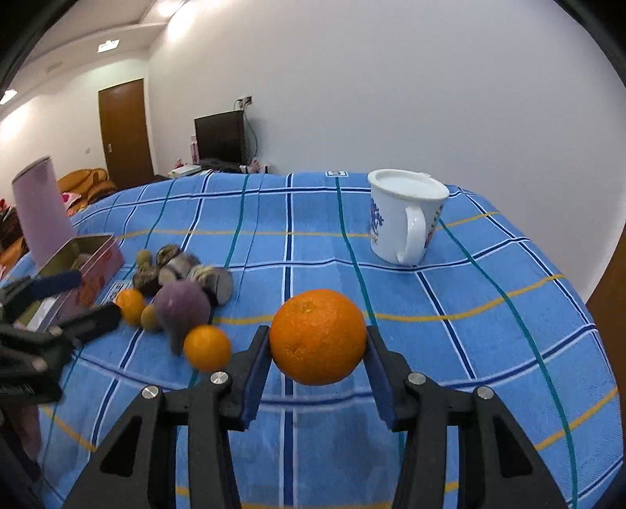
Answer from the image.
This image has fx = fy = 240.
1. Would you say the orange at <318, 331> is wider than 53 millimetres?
no
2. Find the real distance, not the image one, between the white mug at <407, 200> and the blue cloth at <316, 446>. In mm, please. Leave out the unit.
230
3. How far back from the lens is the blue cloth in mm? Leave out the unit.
124
